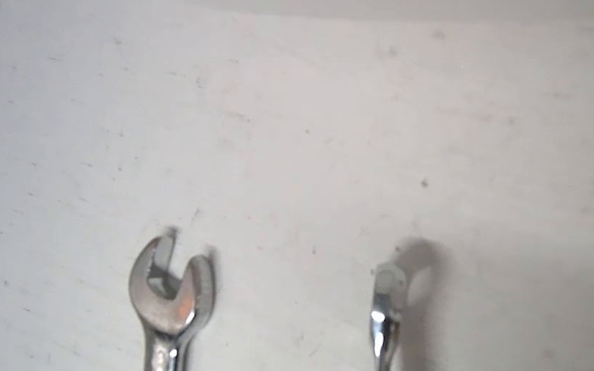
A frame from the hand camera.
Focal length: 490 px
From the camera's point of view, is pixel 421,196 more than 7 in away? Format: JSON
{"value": false}
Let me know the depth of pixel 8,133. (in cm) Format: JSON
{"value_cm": 16.0}
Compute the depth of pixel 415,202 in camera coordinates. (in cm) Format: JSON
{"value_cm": 9.3}
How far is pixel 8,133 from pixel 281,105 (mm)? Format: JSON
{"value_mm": 93}
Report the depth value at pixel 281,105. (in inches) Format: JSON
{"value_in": 4.4}
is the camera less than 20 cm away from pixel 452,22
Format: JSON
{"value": true}
